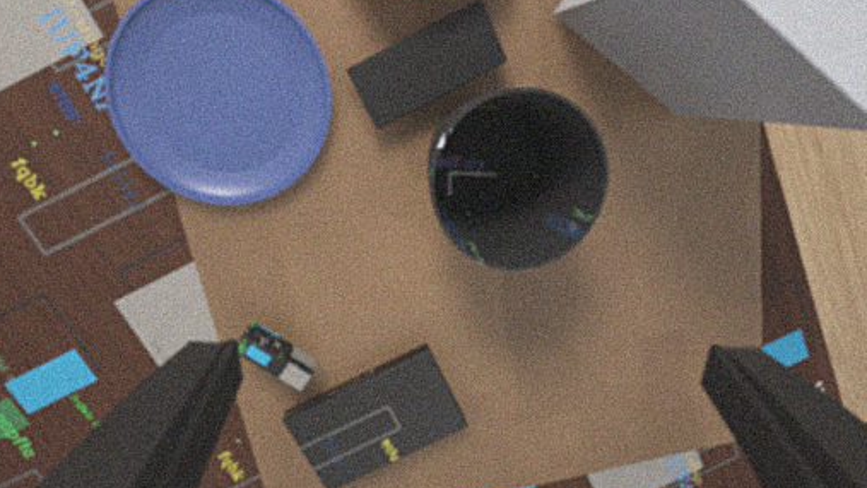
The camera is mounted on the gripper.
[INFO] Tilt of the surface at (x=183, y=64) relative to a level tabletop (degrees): 0
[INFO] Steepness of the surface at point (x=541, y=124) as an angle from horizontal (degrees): 84
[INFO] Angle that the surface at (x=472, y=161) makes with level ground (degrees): 0
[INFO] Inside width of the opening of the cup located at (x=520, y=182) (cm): 9.0
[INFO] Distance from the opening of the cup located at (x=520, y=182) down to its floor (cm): 9.7
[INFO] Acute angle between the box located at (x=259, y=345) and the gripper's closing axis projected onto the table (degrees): 36
